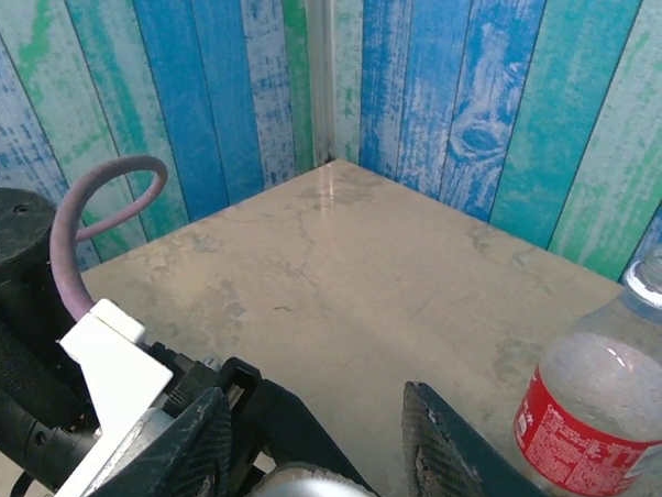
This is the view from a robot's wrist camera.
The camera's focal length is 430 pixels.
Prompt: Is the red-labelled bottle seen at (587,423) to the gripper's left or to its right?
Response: The red-labelled bottle seen at (587,423) lies to the gripper's right.

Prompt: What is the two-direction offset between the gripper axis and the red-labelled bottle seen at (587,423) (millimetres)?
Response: Aligning the claw with the red-labelled bottle seen at (587,423) in the gripper's frame takes 139 millimetres to the right and 102 millimetres down.

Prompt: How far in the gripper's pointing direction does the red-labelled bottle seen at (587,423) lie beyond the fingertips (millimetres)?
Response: The approach-axis offset between the TCP and the red-labelled bottle seen at (587,423) is 87 millimetres.

